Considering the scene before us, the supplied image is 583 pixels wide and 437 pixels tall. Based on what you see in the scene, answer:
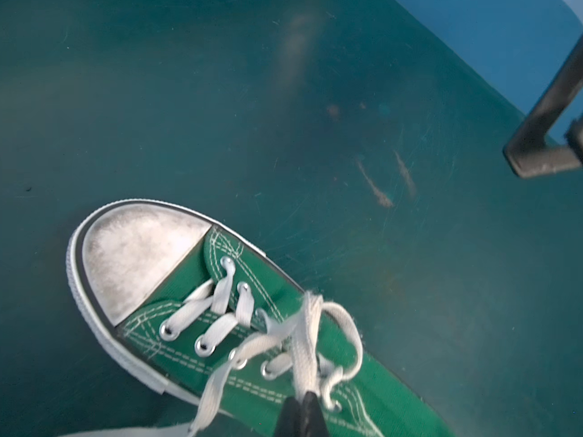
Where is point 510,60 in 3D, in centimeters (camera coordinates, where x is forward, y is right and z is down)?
(43.6, 31.9, -21.4)

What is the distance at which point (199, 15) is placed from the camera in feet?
1.018

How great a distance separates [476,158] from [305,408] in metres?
0.362

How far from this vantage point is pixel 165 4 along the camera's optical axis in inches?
11.88

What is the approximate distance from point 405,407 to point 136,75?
29.5 cm

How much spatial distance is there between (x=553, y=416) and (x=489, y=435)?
0.230 ft

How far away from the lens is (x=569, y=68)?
125 mm

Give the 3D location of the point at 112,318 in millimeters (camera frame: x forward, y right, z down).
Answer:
(141, -83, 43)

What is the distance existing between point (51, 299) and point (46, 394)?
45mm

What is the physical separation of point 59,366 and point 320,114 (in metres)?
0.266

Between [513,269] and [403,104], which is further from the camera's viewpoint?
[403,104]

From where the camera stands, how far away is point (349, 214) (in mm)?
256

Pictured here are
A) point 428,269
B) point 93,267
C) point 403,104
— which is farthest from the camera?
point 403,104

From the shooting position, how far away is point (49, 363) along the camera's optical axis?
15.5 centimetres

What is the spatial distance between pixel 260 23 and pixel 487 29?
1.116 ft

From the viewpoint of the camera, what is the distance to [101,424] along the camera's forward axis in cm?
15.0

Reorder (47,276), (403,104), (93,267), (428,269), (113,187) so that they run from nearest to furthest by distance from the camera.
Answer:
1. (93,267)
2. (47,276)
3. (113,187)
4. (428,269)
5. (403,104)

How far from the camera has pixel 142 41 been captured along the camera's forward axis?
271mm

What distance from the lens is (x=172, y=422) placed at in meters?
0.159

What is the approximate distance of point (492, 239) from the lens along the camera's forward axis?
0.299m

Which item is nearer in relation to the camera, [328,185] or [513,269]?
[328,185]

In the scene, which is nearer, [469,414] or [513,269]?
[469,414]

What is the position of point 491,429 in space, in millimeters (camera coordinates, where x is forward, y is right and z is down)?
(211, 145, 142)
